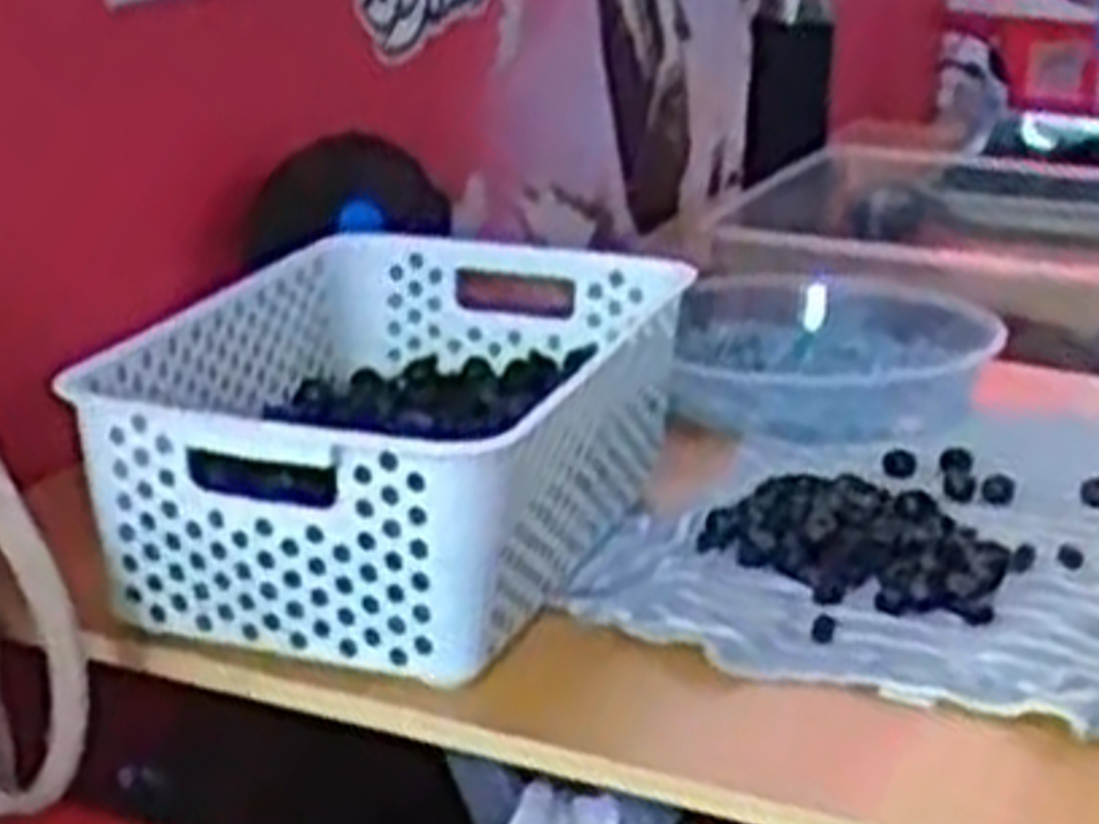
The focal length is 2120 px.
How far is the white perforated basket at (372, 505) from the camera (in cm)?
99.0
